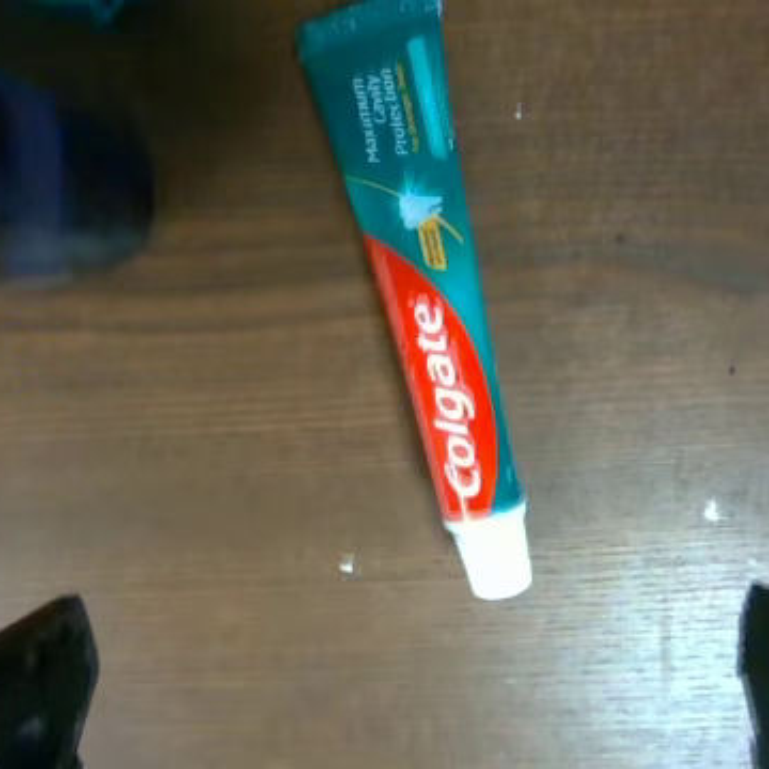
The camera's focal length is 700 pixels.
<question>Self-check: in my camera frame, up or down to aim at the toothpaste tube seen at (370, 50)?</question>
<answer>Go up.</answer>
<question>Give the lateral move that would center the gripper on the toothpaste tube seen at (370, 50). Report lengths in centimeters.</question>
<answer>Roughly 0.5 cm to the left for the toothpaste tube seen at (370, 50).</answer>
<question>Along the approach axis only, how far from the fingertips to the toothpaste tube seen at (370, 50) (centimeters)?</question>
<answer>It's 10.3 cm.</answer>
